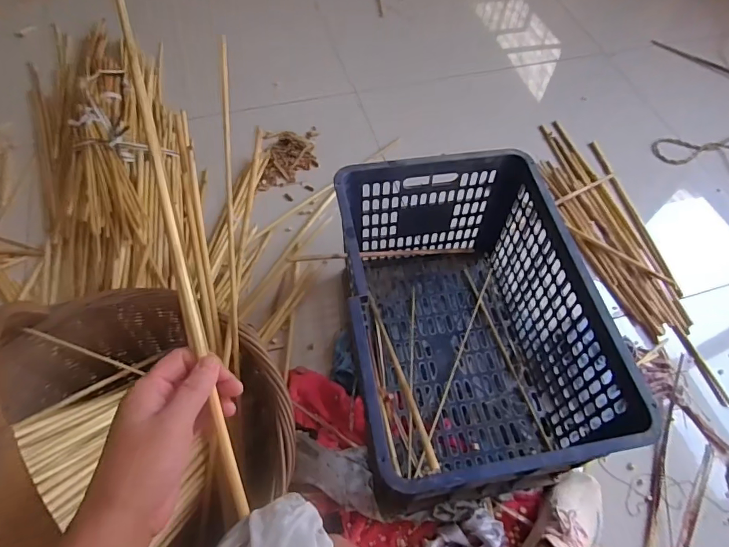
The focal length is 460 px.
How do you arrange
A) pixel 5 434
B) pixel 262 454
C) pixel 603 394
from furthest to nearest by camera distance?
pixel 262 454
pixel 603 394
pixel 5 434

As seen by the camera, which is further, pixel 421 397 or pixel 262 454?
pixel 421 397

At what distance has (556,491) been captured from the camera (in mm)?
726

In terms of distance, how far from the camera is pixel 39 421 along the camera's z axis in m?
0.578

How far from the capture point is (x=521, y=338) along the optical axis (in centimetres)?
85.3

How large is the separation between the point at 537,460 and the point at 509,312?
0.421 m

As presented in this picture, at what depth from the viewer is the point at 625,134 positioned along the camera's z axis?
150.5cm

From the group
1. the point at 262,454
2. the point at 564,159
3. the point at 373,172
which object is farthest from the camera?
the point at 564,159

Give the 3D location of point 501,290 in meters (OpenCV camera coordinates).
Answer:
(0.278, 0.035, 0.919)

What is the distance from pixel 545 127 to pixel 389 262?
623 mm

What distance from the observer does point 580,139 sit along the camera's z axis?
1.725 metres

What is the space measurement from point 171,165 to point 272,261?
0.345 m

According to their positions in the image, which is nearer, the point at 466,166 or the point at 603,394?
the point at 603,394

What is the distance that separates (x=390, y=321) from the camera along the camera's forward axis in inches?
35.28

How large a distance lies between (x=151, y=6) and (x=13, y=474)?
1.714 m

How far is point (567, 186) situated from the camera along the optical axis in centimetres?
109.0

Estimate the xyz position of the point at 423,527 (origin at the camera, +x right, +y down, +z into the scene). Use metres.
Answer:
(0.095, 0.402, 0.725)

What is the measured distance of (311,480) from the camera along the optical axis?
26.03 inches

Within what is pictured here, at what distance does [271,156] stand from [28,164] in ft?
1.962

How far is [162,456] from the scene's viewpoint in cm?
29.8

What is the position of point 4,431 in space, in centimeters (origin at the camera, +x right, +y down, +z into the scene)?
(-27.6, 12.1, 36.4)

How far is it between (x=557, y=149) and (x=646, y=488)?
803 millimetres

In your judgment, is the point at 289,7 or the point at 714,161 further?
the point at 289,7
